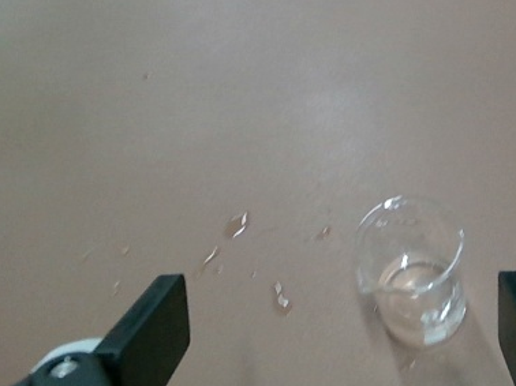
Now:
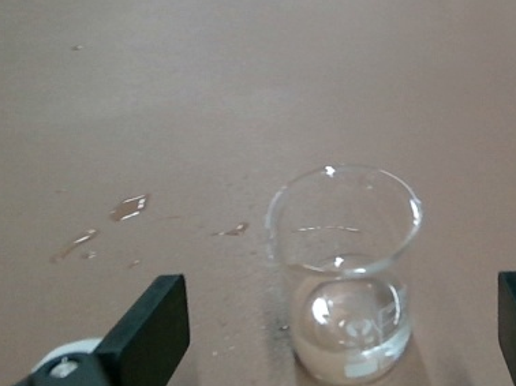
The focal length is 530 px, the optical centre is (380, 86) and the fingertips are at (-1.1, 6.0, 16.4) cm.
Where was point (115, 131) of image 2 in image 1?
[204, 155]
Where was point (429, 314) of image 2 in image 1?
[478, 285]
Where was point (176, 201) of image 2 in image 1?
[270, 214]
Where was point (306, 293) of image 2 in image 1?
[386, 281]
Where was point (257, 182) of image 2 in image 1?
[329, 188]
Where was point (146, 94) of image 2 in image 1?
[219, 115]
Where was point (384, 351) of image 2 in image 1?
[450, 321]
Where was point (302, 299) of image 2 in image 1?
[384, 286]
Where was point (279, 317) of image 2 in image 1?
[369, 301]
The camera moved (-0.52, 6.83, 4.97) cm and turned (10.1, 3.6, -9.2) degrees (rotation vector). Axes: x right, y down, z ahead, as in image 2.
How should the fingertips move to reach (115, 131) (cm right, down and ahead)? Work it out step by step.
In image 1: (204, 155)
Lens distortion: small
Without the rotation = (204, 155) rotated by (-10.1, -3.6, 9.2) degrees = (142, 222)
Parallax in y = 222 - 131 = 91 px
Pixels from centre = 222 - 86 = 136 px
Depth = (focal length · move down - pixels from centre · move ahead) / parallax = (530 · 6.83 - 136 · 4.97) / 91 = (3619.9 - 675.92) / 91 = 2943.98 / 91 = 32.4 cm
Right of the camera ≈ -16.4 cm
Down from the camera ≈ 2.8 cm
Offset = (right, down, depth) - fingertips = (-16.4, 2.8, 32.4) - (-1.1, 6.0, 16.4) = (-15.3, -3.2, 16.0) cm
Between the fingers? no
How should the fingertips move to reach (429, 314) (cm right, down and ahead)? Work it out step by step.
In image 1: (478, 285)
Lens distortion: small
Without the rotation = (478, 285) rotated by (-10.1, -3.6, 9.2) degrees = (408, 410)
Parallax in y = 410 - 314 = 96 px
Pixels from centre = 410 - 86 = 324 px
Depth = (focal length · move down - pixels from centre · move ahead) / parallax = (530 · 6.83 - 324 · 4.97) / 96 = (3619.9 - 1610.28) / 96 = 2009.62 / 96 = 20.9 cm
Right of the camera = (x - centre x) · depth / focal length = (429 - 380) · 20.9 / 530 = 1.9 cm
Down from the camera = (y - centre y) · depth / focal length = (314 - 86) · 20.9 / 530 = 9.0 cm
Offset = (right, down, depth) - fingertips = (1.9, 9.0, 20.9) - (-1.1, 6.0, 16.4) = (3.0, 3.0, 4.5) cm
Between the fingers? no
